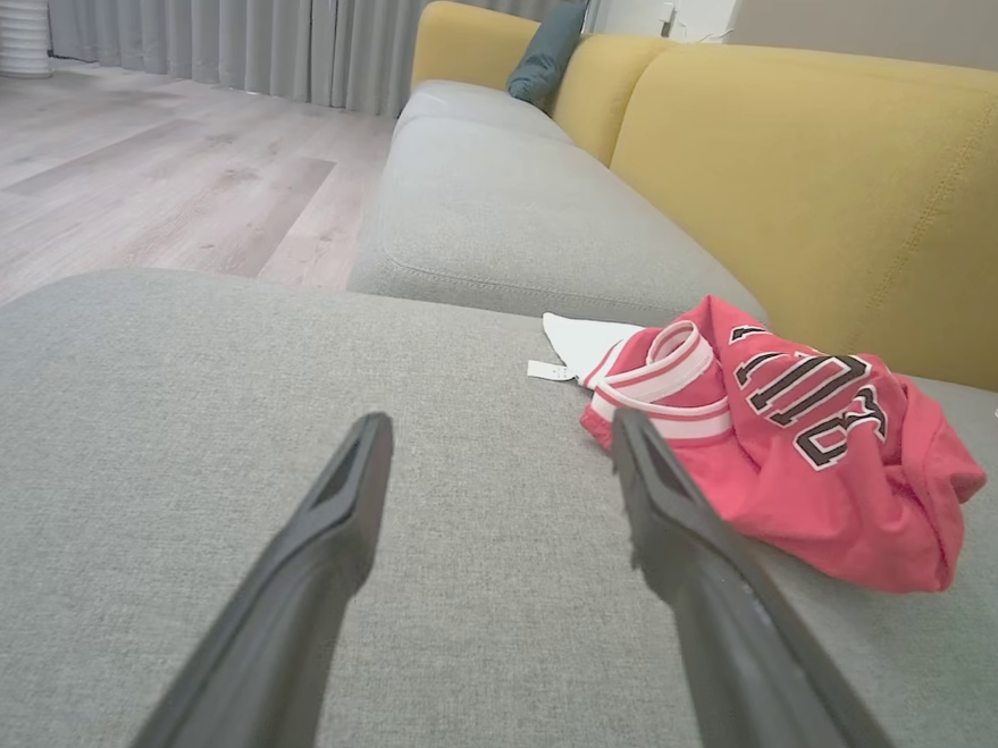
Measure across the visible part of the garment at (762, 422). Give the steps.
Actual span ≈ 20.1 cm
Opposite edges: (610, 349), (961, 518)
Apparent span = sqrt((961 - 610)^2 + (518 - 349)^2) = 390 px
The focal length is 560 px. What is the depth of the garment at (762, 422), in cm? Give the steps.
Depth = focal length * actual span / apparent span = 560 * 20.1 / 390 = 28.9 cm
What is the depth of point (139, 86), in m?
2.851
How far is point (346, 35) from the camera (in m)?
3.282
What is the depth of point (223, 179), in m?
1.819
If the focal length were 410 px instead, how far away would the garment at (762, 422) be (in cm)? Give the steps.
Depth = focal length * actual span / apparent span = 410 * 20.1 / 390 = 21.1 cm
